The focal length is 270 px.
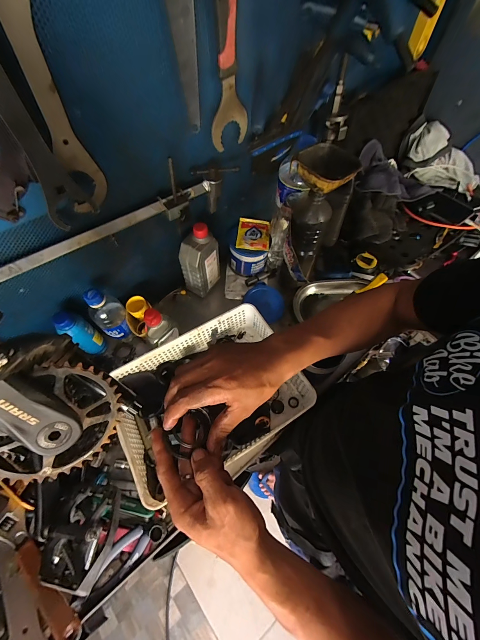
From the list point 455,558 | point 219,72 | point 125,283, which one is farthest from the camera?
point 125,283

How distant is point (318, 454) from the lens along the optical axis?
36.4 centimetres

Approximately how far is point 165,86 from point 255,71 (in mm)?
181

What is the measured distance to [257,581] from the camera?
0.26 metres

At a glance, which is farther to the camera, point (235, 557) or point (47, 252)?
point (47, 252)

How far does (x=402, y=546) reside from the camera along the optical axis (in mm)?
205

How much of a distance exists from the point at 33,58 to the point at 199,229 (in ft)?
1.00

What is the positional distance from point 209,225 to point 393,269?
45.8 centimetres

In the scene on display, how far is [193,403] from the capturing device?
27.5 cm

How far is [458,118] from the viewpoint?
717mm

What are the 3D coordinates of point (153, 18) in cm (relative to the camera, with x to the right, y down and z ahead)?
(-10.3, -36.0, 31.7)

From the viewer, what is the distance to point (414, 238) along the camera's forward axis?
684 mm

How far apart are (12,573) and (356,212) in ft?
3.09

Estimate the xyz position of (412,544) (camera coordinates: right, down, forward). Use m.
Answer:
(0.128, 0.166, 0.196)

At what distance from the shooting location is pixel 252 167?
1.887 ft

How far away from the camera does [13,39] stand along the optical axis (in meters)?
0.26

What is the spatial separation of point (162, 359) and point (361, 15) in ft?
1.98

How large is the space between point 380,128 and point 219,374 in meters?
0.84

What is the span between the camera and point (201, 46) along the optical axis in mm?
367

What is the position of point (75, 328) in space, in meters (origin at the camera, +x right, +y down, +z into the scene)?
(-0.304, 0.016, 0.491)

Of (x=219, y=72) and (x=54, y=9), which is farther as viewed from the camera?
(x=219, y=72)

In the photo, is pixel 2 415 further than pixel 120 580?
No

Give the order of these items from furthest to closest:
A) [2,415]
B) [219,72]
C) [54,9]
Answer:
[219,72]
[54,9]
[2,415]
